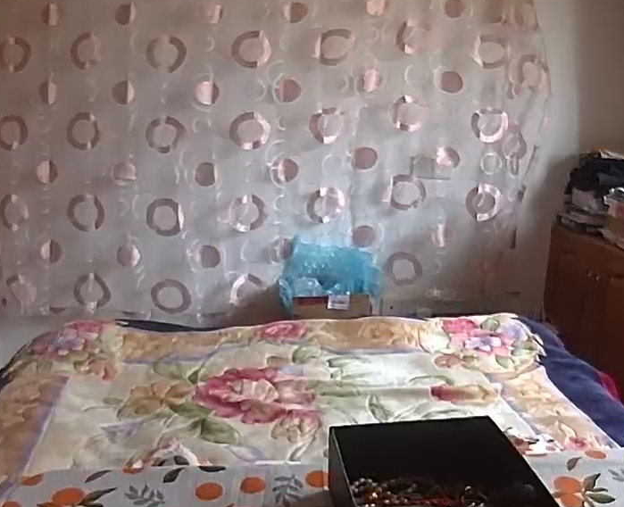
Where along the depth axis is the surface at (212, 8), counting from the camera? 1.96 m.
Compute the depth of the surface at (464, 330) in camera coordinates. 1.50 m.
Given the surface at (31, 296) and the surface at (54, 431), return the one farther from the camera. The surface at (31, 296).
